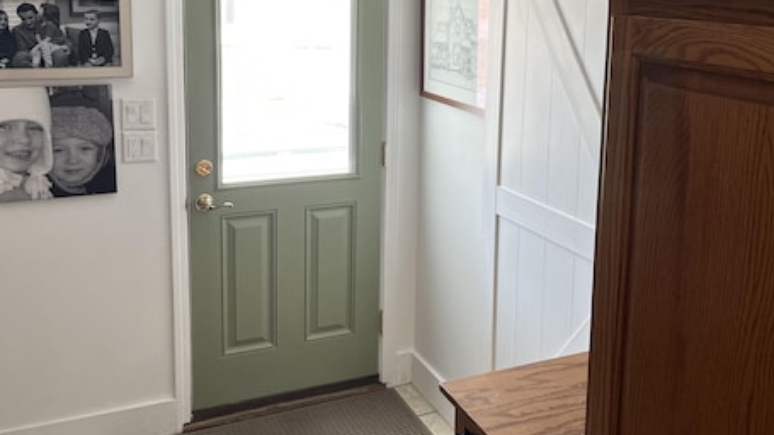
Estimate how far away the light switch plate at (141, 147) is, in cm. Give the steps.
Edges: (121, 147), (157, 147)
Real size ≈ 12.9 cm
Size in the image = 157 − 121 = 36 px
Focal length ≈ 820 px
Distance from the camera = focal length × real size ÷ size in the image = 820 × 12.9 ÷ 36 = 293.8 cm
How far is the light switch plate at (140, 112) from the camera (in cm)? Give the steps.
Edges: (120, 114), (156, 114)
Real size ≈ 12.8 cm
Size in the image = 156 − 120 = 36 px
Distance from the camera = focal length × real size ÷ size in the image = 820 × 12.8 ÷ 36 = 291.6 cm
